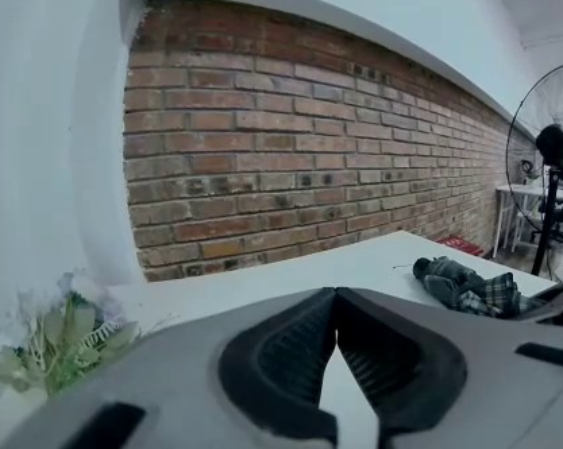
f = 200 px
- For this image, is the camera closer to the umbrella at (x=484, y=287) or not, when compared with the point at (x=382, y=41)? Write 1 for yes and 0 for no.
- 1
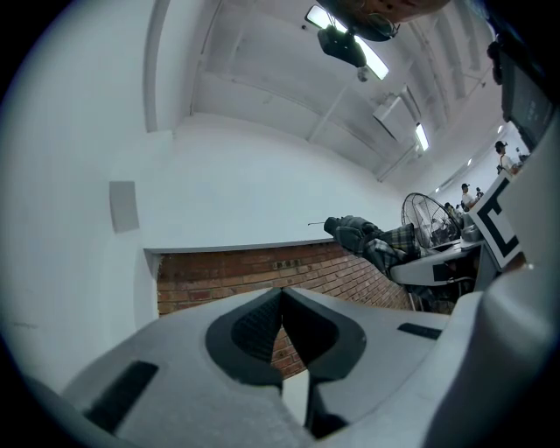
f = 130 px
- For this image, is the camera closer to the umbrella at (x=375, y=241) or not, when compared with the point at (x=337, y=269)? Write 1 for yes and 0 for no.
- 1
